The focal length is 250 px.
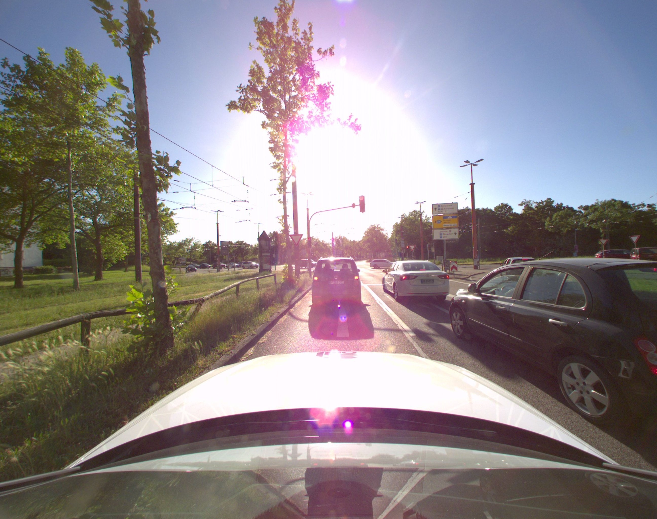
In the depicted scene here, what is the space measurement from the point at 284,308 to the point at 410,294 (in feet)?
13.5

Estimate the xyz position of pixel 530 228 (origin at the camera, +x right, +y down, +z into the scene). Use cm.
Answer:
(5048, -755, 6278)

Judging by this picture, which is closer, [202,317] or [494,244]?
[202,317]

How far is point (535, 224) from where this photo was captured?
67674 millimetres

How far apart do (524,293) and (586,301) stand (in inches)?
34.7

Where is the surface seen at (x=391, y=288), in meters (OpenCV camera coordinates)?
(2.38, 1.23, 10.09)

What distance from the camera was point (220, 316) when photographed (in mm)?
5155

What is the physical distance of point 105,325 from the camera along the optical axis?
5.62 metres

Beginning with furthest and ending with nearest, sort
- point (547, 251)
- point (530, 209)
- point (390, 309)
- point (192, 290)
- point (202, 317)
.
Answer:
point (530, 209) > point (547, 251) > point (192, 290) > point (390, 309) > point (202, 317)

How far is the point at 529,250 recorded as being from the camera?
196 feet

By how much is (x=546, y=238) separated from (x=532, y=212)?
700 cm

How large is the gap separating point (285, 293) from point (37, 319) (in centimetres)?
661

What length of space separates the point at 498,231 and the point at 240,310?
6716cm

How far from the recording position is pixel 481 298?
13.1 ft

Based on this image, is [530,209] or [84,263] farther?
[530,209]

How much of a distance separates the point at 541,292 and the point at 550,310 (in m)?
0.50

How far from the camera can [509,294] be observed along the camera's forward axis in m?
3.45

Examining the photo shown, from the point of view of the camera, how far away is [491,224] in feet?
197

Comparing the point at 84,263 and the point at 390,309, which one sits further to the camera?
the point at 84,263

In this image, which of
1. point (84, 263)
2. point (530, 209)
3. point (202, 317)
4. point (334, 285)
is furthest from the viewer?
point (530, 209)

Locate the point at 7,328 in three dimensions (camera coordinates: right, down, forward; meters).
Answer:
(-7.64, 1.63, 5.77)

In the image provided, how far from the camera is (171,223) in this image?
29.4 metres

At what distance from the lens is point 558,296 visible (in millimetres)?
3166
